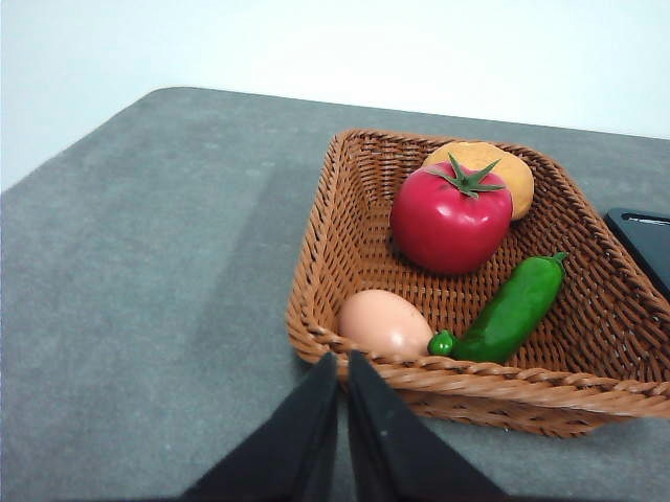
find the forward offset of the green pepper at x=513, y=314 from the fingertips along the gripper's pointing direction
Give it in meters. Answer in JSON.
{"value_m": 0.137}
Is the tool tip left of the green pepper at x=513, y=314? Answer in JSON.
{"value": true}
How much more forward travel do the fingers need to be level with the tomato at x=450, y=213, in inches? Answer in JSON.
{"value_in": 7.3}
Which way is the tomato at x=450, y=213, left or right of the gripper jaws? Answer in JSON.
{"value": "right"}
